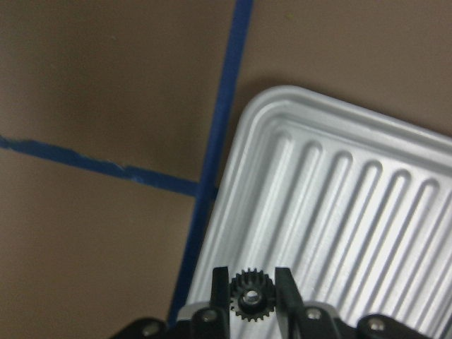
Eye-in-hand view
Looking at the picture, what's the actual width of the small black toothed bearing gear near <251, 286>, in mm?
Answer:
17 mm
